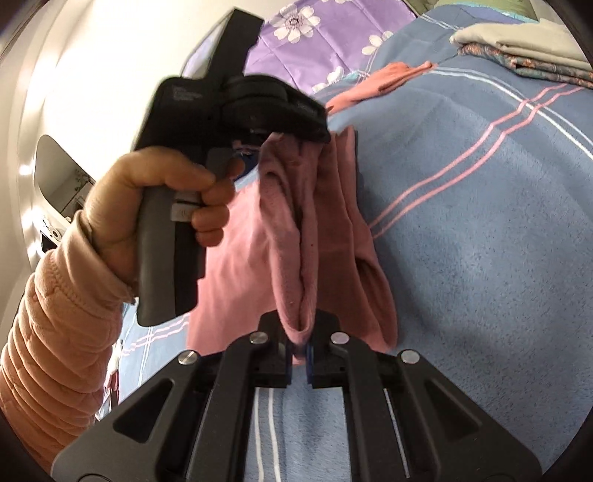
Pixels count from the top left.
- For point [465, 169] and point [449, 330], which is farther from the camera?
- Point [465, 169].
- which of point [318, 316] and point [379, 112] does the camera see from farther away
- Point [379, 112].
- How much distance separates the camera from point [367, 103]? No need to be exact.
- Roughly 296 millimeters.
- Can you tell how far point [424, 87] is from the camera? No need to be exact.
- Roughly 217 millimeters.
